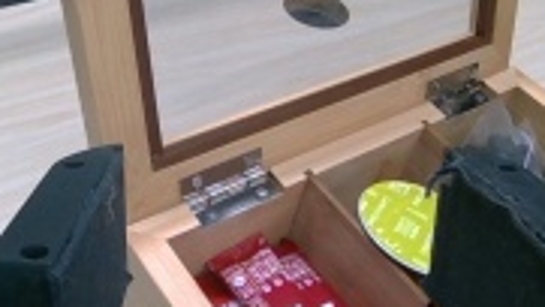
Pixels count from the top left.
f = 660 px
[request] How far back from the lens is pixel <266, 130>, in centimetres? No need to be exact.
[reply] Looks like 26 centimetres.
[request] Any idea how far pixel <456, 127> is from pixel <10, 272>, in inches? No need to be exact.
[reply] 11 inches
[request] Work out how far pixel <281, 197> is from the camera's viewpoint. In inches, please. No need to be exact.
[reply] I'd estimate 10 inches.
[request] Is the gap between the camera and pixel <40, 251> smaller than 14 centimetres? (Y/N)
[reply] Y
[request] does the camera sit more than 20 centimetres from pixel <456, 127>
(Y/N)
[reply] Y
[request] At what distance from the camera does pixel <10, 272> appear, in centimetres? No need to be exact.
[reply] Depth: 7 centimetres.
